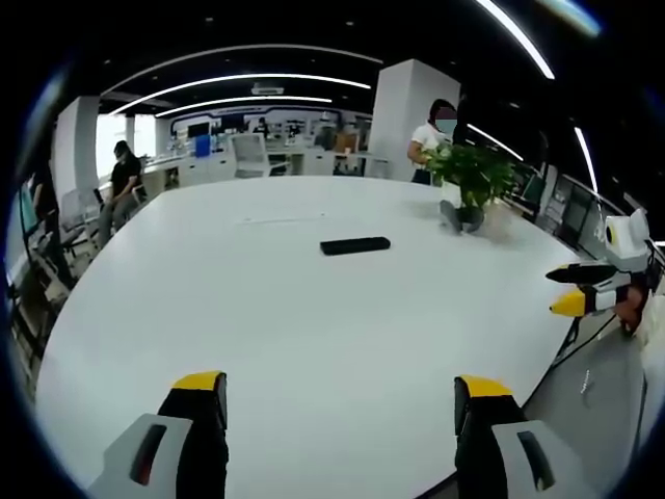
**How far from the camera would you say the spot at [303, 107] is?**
Roughly 400.4 cm.

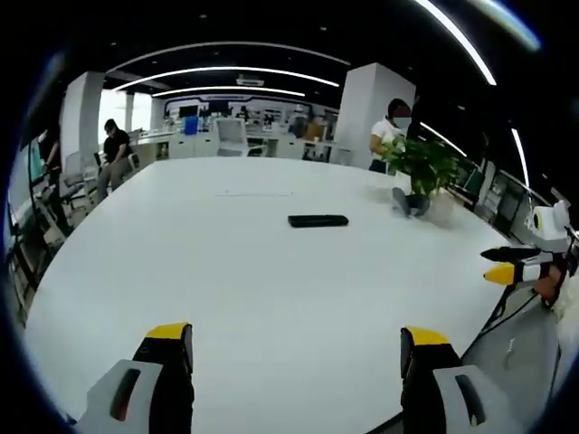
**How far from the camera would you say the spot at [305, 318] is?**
Roughly 22.9 cm.

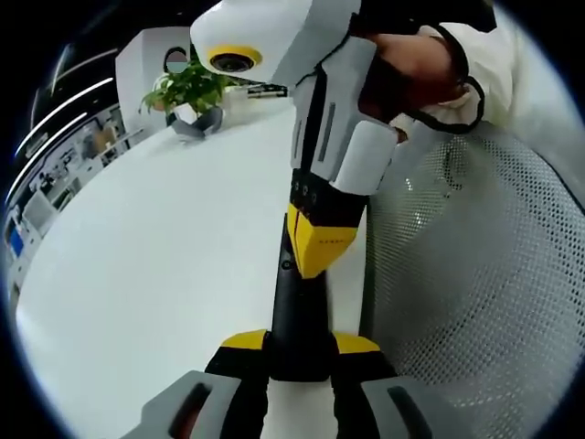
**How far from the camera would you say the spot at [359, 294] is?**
Roughly 14.4 cm.

